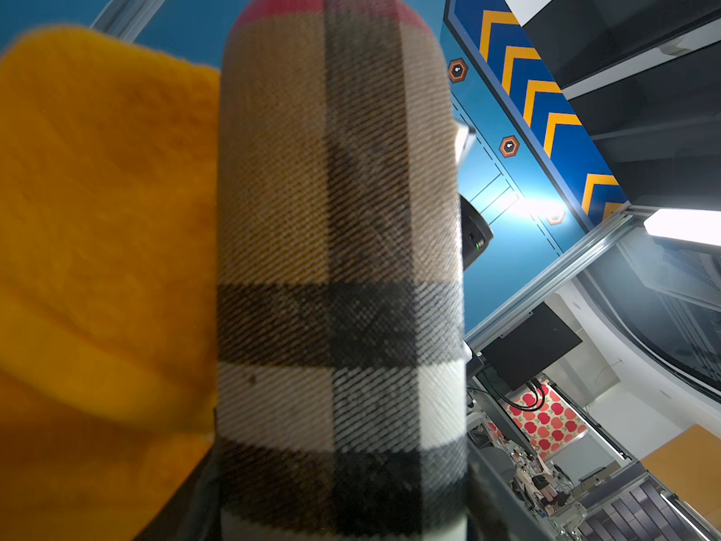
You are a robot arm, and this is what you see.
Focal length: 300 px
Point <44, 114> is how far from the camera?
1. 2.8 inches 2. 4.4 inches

1

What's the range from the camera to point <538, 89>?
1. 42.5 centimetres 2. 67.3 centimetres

2

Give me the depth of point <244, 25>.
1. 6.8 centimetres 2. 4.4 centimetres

1

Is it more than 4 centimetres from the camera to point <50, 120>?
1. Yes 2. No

1

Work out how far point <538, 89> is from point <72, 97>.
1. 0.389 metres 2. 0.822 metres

2

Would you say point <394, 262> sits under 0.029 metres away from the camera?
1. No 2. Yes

1

